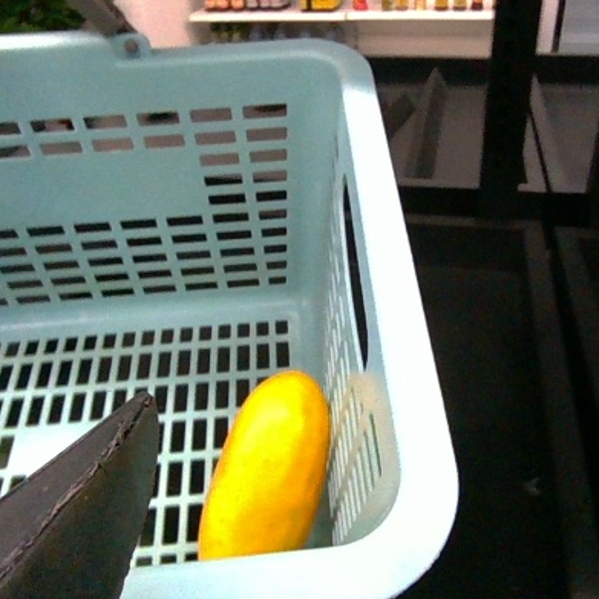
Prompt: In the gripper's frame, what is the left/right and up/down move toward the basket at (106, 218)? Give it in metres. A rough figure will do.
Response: In the gripper's frame, pointing the fingers straight at the basket at (106, 218) calls for a shift of 0.17 m left and 0.09 m down.

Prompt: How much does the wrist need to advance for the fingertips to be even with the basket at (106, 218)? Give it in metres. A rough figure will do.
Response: Around 0.28 m to go.

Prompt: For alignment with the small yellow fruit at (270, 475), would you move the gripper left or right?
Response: Left, no doubt.

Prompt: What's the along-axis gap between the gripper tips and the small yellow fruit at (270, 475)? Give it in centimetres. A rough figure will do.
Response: 12 cm forward.

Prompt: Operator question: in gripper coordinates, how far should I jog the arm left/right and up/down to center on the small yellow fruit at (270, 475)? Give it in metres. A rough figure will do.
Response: The gripper should go 0.05 m left and 0.15 m down.

